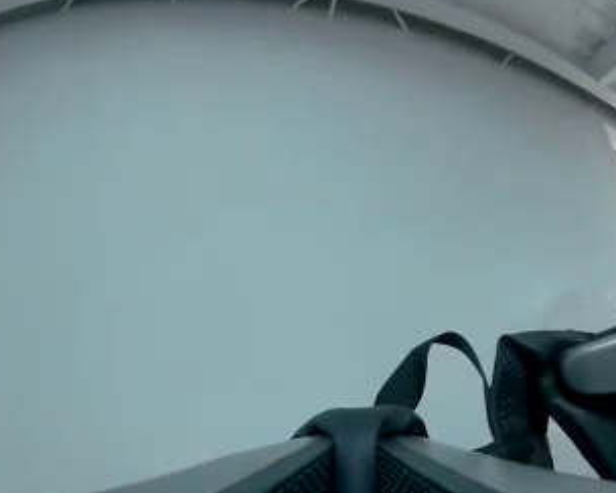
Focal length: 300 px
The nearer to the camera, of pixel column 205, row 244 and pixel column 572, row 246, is pixel column 205, row 244.
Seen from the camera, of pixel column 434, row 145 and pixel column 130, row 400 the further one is pixel column 434, row 145.
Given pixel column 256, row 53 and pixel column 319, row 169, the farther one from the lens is pixel column 256, row 53.
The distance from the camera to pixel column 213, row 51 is 121 centimetres.
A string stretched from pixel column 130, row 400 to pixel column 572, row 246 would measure 186 centimetres.
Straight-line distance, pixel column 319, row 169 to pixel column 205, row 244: 45 centimetres.
